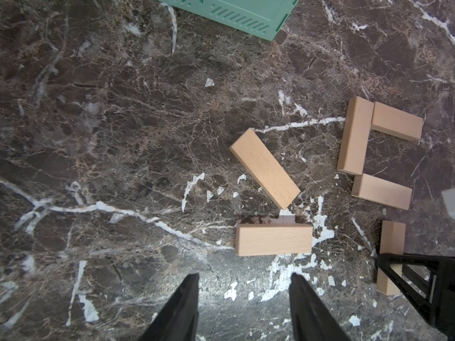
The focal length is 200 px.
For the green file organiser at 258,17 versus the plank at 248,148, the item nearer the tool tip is the plank.
